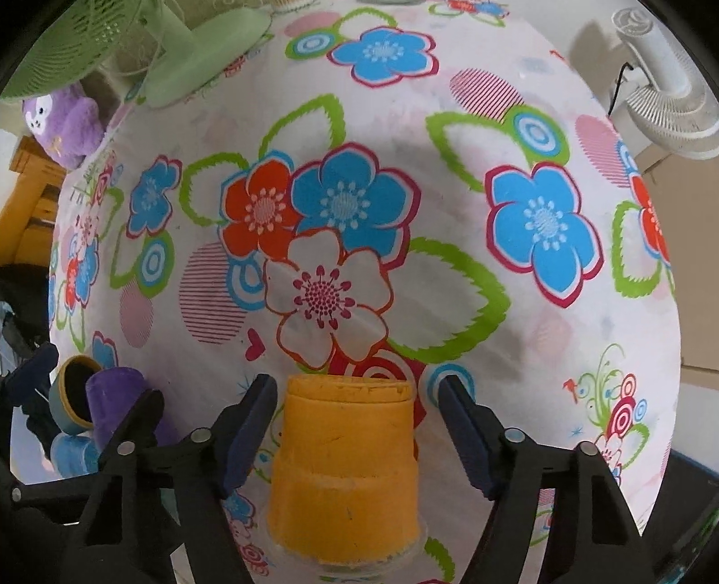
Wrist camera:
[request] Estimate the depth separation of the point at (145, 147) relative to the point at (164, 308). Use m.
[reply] 0.030
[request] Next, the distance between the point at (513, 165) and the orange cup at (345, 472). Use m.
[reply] 0.177
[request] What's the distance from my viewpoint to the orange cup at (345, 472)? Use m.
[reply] 0.081
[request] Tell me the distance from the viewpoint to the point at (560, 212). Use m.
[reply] 0.129
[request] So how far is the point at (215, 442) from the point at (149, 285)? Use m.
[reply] 0.167
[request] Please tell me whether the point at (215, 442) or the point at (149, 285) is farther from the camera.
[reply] point at (149, 285)
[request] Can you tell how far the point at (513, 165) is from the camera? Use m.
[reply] 0.136
